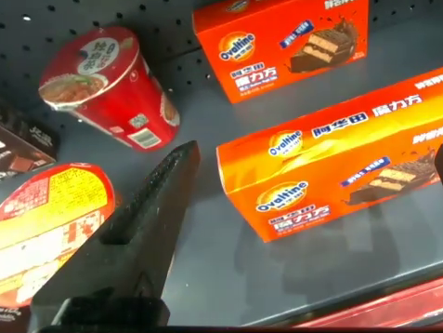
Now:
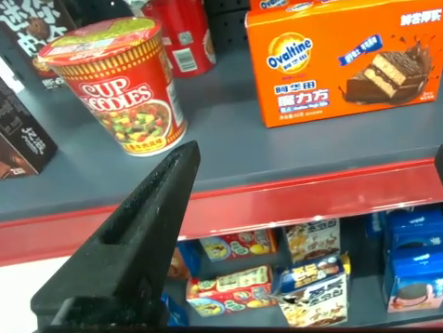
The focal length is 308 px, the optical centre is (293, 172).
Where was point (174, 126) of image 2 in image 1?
hidden
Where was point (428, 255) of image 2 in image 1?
hidden
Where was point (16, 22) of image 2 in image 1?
out of view
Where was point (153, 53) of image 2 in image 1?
hidden
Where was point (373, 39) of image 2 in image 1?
[380, 160]
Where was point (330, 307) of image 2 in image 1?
hidden
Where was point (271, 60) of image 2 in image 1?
[262, 207]
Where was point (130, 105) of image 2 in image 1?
hidden
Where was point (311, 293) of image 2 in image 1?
hidden
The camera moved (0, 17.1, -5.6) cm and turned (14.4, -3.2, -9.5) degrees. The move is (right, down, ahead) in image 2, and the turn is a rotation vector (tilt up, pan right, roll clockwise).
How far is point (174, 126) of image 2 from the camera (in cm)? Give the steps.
Same point in image 1: hidden, so can't triangulate
Depth: about 30.0 cm
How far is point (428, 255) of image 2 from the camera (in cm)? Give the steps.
Same point in image 1: hidden, so can't triangulate
Depth: about 50.9 cm
